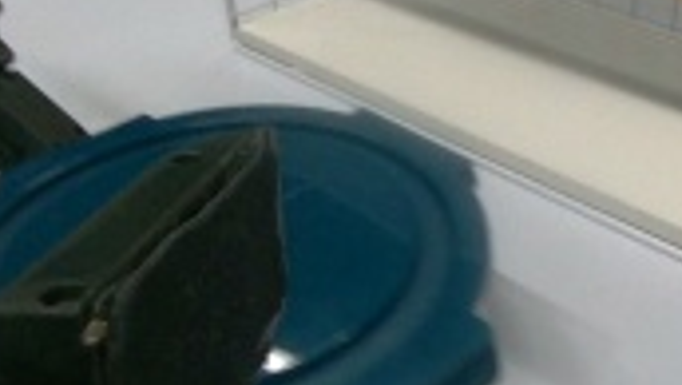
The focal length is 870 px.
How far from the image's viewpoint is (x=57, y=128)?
0.312 meters

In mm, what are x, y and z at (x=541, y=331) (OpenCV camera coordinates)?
(70, 49, 299)

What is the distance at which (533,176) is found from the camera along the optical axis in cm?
36.4

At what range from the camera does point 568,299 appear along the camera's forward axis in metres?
0.310

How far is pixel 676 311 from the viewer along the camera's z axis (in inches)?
11.77

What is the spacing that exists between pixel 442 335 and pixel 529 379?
0.276 ft

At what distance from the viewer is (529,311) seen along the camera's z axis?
0.308 meters

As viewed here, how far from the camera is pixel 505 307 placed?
0.310 m

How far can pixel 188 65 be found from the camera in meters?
0.484

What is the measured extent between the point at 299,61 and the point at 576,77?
142mm

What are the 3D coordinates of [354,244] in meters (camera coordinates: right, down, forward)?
(0.005, 0.014, 0.243)

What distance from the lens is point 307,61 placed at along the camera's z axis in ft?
1.481

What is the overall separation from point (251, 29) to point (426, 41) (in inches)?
3.72

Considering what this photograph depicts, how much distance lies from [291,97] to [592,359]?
221mm

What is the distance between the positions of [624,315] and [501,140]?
0.343 feet

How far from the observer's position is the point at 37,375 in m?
0.069

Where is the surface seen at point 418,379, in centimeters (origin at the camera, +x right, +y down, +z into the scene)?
(1.9, 4.3, 20.3)

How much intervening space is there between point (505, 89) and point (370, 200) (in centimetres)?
17.5
